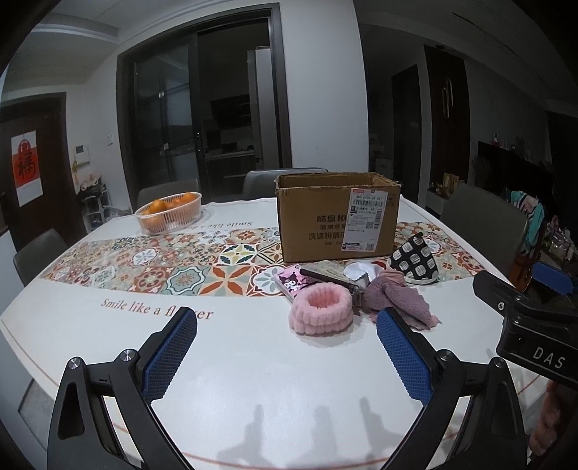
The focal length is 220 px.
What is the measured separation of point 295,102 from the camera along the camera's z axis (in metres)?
1.351

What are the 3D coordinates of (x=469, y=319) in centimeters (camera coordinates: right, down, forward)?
(29.1, 11.7, 24.8)

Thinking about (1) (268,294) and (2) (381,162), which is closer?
(1) (268,294)

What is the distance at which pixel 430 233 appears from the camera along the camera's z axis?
1.700 ft

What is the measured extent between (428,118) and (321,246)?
107.20 inches

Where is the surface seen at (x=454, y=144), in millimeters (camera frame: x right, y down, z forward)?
(2098, -1257, 1957)

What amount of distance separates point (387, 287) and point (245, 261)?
0.959 feet

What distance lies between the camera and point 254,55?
1.347m

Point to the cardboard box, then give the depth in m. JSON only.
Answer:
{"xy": [338, 215], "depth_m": 0.390}

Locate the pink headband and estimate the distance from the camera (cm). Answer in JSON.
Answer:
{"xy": [320, 311], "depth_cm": 25.5}

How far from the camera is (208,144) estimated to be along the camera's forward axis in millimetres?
3522

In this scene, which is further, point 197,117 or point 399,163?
point 399,163

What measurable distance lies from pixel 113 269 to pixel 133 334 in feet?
0.958

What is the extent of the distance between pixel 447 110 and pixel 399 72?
3.973 ft

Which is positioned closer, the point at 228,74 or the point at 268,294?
the point at 268,294

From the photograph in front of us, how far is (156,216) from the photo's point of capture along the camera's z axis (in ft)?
1.934

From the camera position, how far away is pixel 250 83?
148.9 cm

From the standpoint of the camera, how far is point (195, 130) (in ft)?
5.020

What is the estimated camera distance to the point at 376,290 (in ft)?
0.899
